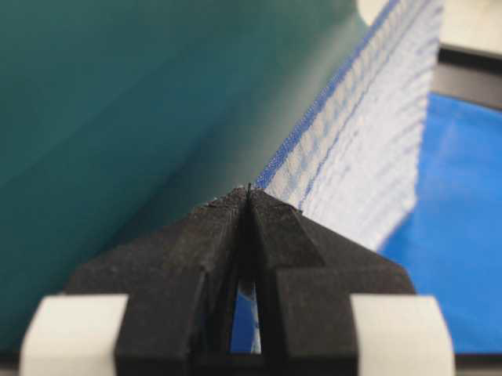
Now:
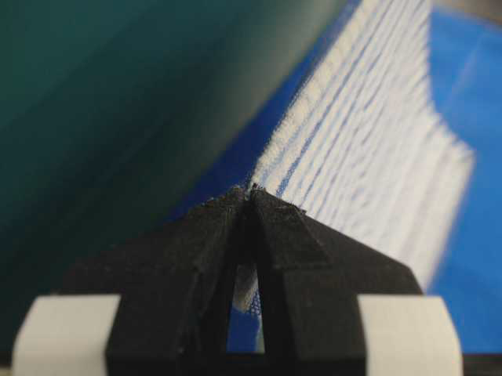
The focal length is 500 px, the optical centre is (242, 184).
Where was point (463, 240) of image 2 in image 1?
[455, 296]
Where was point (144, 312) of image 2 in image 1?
on the gripper
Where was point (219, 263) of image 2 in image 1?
on the gripper
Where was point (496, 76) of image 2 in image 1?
[474, 142]
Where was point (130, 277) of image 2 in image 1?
on the gripper
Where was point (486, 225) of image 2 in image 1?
[475, 281]
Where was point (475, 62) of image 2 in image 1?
[454, 130]
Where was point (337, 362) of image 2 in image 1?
on the gripper
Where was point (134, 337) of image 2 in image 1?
on the gripper
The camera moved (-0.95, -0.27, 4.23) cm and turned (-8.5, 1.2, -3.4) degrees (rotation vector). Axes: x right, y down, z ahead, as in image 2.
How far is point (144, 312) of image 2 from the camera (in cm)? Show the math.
Match in image 1: it moves with the camera, so can't triangulate
Estimated depth ≈ 8.5 cm
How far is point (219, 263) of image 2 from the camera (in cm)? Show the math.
Match in image 1: it moves with the camera, so can't triangulate
Estimated depth ≈ 11.6 cm
